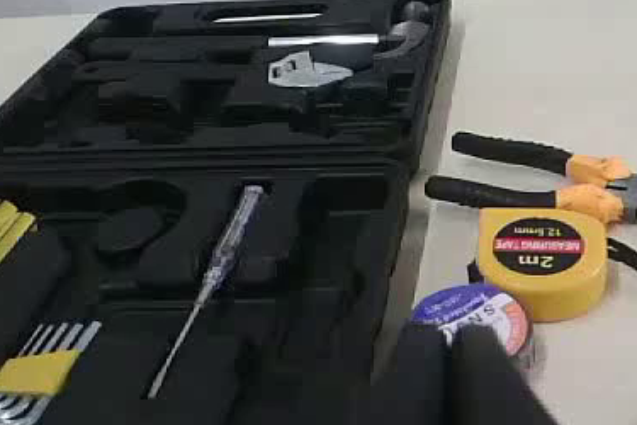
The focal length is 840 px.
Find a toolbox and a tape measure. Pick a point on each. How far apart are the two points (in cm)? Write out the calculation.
Toolbox: at (131, 141), depth ≈ 47.7 cm
Tape measure: at (544, 255), depth ≈ 36.7 cm
Difference across the image ≈ 22.5 cm
Depth difference = 47.7 − 36.7 = 11.0 cm
Total distance = √(difference across the image² + depth difference²) = √(22.5² + 11.0²) = 25.0 cm
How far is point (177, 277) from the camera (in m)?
0.38
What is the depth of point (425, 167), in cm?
46.4
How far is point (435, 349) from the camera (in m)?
0.10
